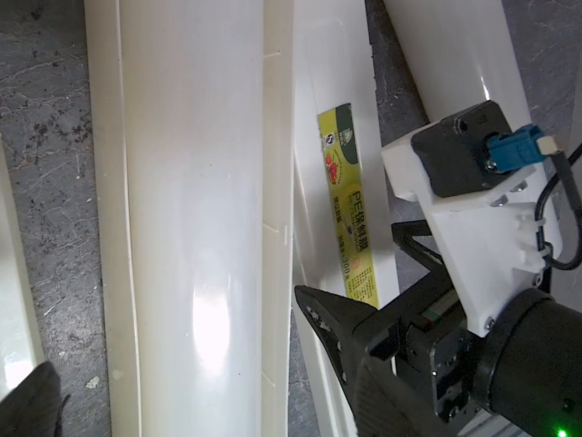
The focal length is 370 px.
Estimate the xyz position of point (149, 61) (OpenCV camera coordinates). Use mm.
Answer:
(-53, -55, 127)

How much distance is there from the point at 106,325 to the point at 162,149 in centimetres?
11.8

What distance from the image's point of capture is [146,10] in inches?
4.78

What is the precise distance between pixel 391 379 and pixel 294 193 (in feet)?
0.50

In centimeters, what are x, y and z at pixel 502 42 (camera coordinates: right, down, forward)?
(14.1, -11.6, 28.7)

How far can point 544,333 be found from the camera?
0.20 meters

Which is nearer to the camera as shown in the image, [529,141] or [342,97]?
[529,141]

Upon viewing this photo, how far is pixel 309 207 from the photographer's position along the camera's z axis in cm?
24.1

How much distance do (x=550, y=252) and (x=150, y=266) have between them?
183 mm

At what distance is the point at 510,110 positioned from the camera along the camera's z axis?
315 mm

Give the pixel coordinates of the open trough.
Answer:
(99, 88)

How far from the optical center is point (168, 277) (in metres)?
0.15

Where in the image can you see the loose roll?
(445, 1)

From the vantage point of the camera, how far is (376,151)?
270mm

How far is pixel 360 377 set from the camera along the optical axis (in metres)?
0.10

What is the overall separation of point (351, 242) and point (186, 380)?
0.476 ft

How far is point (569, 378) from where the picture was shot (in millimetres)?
189

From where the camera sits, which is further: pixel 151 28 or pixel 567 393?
pixel 567 393

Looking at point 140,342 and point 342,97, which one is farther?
point 342,97
